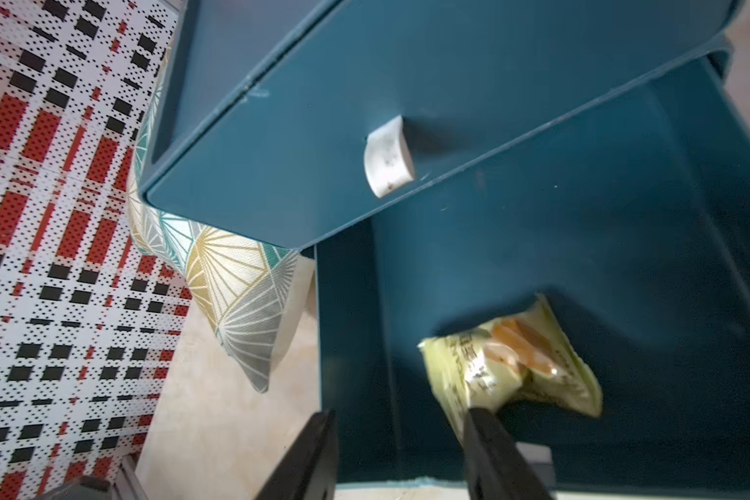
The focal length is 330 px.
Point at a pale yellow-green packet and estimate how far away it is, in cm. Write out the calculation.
Location: (492, 365)
Endpoints: (441, 406), (575, 352)
Span in the image = √((575 − 441)² + (406 − 352)²) = 144 px
Physical span ≈ 6.8 cm
Distance = focal length × physical span / span in the image = 330 × 6.8 / 144 = 15.6 cm
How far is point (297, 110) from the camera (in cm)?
9.7
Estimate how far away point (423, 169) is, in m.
0.13
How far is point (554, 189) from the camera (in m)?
0.18
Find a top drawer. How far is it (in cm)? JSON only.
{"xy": [476, 47], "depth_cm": 8.6}
